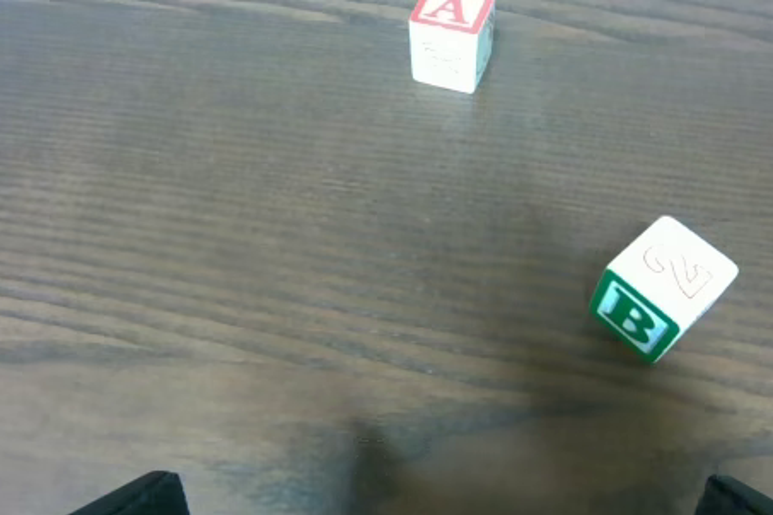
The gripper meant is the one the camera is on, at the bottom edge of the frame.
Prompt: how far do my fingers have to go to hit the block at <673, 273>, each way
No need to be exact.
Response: Move 7 cm right, 1 cm up and 9 cm forward.

